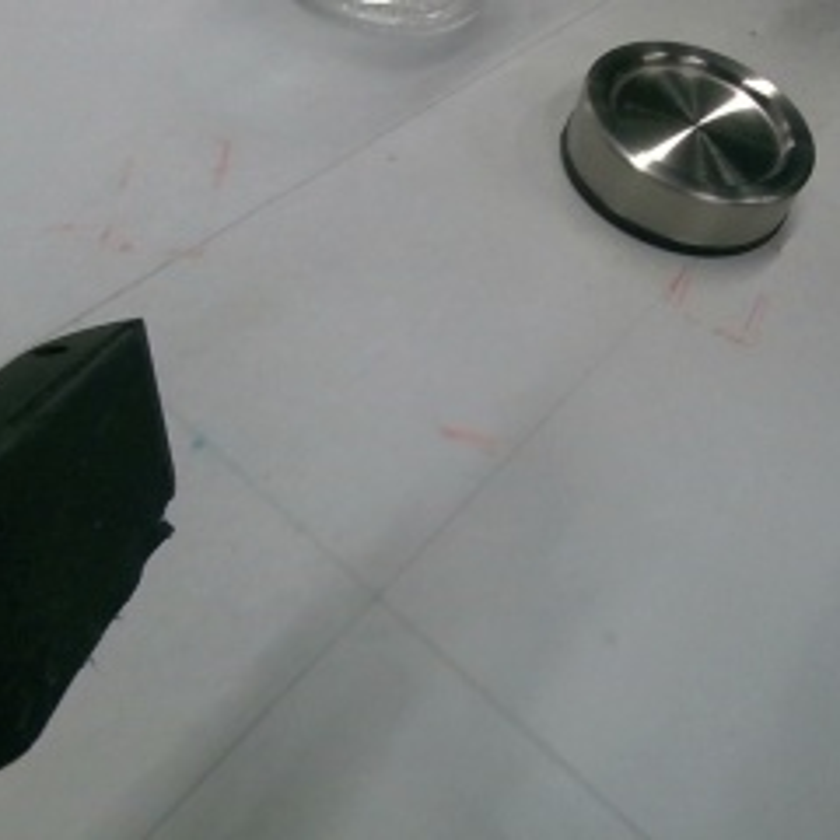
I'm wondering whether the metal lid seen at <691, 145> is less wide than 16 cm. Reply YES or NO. YES
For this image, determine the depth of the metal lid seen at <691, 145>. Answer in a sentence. In this image, the depth of the metal lid seen at <691, 145> is roughly 21.6 cm.
